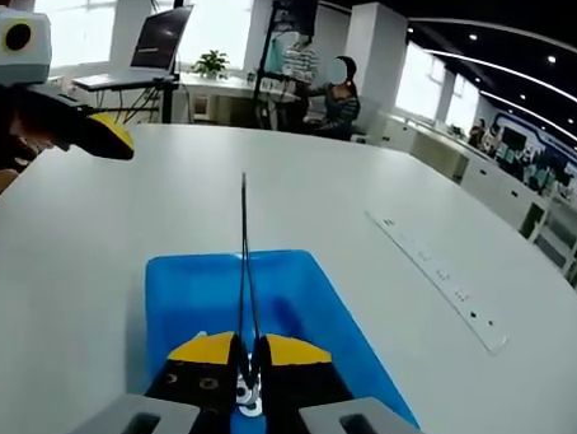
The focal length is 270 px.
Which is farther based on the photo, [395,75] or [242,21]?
[395,75]

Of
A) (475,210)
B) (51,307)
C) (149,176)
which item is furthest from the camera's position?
(475,210)

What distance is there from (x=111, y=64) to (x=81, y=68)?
0.52m

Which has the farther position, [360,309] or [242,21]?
[242,21]

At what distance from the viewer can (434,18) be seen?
2.86 metres

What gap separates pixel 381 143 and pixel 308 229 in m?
3.59

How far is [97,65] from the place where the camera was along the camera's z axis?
2.92m

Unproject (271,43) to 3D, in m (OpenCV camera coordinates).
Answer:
(-0.084, -1.225, 1.621)

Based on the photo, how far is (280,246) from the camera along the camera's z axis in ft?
0.97

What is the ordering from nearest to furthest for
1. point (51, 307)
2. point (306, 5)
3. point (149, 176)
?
point (51, 307) → point (149, 176) → point (306, 5)

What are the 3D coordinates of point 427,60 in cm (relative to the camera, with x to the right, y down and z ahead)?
(298.0, -313.4, 429.1)

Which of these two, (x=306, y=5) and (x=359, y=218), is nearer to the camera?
(x=359, y=218)

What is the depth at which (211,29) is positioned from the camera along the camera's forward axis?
3285mm

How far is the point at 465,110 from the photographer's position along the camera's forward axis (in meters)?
4.78

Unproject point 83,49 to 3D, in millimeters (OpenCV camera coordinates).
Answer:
(-3106, -2687, 2651)

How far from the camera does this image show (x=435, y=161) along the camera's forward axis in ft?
9.24

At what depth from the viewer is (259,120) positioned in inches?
90.32

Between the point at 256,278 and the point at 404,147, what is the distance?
319.3cm

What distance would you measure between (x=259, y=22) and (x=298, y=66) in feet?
8.67

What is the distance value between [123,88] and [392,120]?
129.79 inches

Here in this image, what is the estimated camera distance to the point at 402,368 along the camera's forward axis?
18.5 centimetres

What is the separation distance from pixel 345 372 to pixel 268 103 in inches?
89.36

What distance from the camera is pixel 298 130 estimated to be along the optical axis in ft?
7.69
